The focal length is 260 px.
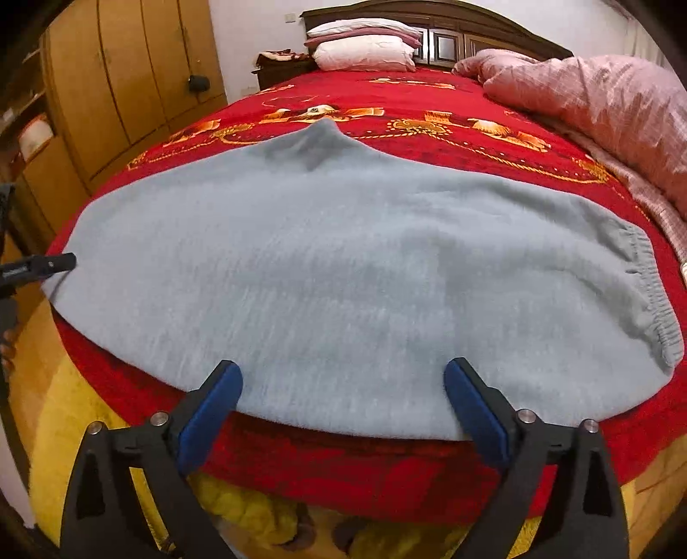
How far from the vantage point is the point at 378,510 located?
7.5 cm

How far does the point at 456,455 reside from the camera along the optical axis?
0.08 meters

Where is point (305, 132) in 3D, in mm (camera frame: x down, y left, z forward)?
(-128, 32, 190)

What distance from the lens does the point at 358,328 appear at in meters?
0.11

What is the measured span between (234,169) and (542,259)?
23.8 centimetres

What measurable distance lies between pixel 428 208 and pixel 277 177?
0.12 meters

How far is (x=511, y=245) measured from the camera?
0.399ft

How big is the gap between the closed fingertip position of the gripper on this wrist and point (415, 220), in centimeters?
8.4

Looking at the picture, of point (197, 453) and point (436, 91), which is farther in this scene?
point (436, 91)

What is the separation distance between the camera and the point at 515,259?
117mm

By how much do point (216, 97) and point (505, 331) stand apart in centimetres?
276.3

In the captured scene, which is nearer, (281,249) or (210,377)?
(210,377)

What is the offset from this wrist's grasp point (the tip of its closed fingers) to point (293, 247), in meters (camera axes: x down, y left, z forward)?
(-0.059, 0.029, 0.011)

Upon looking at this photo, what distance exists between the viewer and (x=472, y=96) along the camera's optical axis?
1.708 feet

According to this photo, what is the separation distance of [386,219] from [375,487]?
0.436 ft

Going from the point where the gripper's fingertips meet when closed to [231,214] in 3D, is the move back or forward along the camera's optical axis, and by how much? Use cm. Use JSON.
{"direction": "forward", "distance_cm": 3.8}

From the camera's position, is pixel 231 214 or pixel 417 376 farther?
pixel 231 214

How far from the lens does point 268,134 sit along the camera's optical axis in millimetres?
300

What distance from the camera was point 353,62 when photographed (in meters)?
1.01

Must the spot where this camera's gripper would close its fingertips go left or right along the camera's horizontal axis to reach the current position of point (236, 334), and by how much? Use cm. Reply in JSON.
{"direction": "left", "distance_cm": 5.1}

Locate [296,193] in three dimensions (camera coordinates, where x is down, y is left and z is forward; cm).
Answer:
(-6.6, 3.3, 17.4)

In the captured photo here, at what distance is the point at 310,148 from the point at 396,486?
0.741 feet

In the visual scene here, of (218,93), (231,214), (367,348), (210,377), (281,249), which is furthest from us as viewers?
(218,93)

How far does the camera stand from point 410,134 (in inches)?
10.19

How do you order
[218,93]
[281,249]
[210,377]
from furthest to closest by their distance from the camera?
[218,93], [281,249], [210,377]

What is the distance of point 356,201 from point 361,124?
0.663 ft

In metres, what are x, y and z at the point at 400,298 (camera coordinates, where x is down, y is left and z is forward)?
(0.005, -0.025, 0.117)
